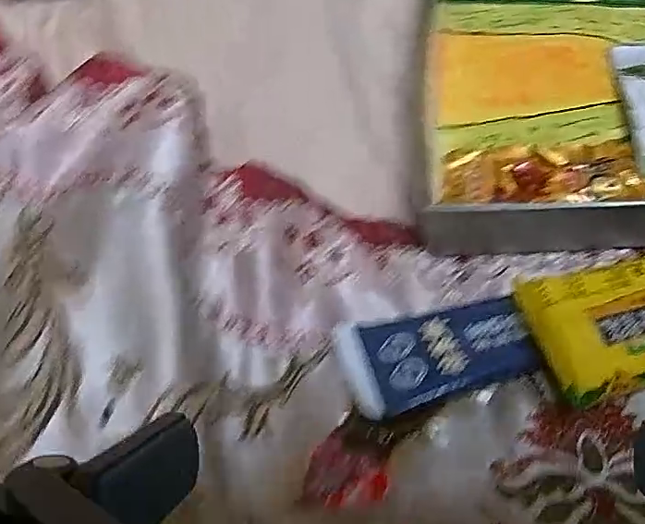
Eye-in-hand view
viewer distance to the point at (175, 179)	0.280 m
the point at (571, 76)–the point at (5, 497) distance	0.350 m
the point at (571, 76) camera distance	0.354 m
depth to the point at (5, 497)	0.092 m
depth to the point at (560, 383)	0.212 m
sensor-to-point at (143, 6) distance	0.376 m
shallower of the point at (421, 58) and the point at (79, 339)	the point at (79, 339)
